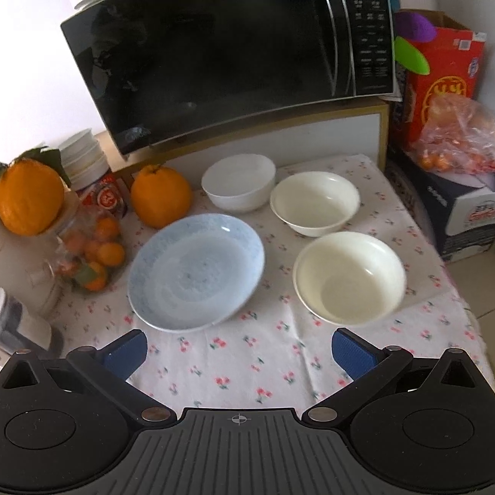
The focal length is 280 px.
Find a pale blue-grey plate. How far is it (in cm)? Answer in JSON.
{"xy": [200, 269], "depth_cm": 36.6}
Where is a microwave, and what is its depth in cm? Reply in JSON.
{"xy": [166, 69], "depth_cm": 30.3}
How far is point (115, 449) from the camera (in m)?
0.043
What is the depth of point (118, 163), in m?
0.460
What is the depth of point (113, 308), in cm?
35.8
